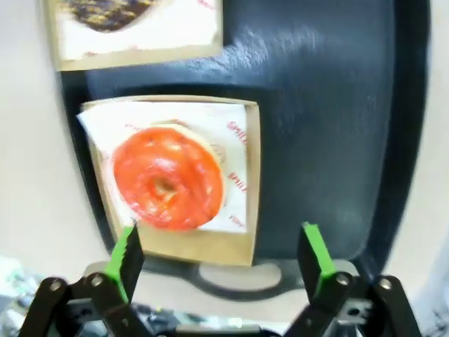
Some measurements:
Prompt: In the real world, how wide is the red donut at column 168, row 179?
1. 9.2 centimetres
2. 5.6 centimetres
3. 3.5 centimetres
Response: 1

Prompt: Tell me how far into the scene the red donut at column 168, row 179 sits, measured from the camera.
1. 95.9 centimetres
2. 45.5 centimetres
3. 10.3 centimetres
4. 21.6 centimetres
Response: 4

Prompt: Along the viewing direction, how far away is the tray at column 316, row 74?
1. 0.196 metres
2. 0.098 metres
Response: 1

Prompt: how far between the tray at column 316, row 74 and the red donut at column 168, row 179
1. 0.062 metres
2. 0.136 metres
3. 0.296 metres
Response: 2

